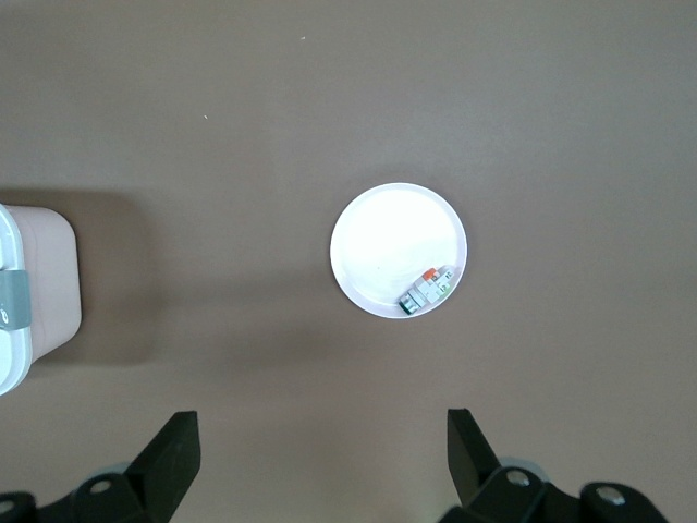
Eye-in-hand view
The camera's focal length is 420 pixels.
> The plate at 398,231 — how wide is it in reality? Roughly is fine.
The plate at 398,231: about 0.19 m.
> Quick one: depth of the plate at 398,231? Roughly is fine.
Roughly 0.58 m from the viewpoint.
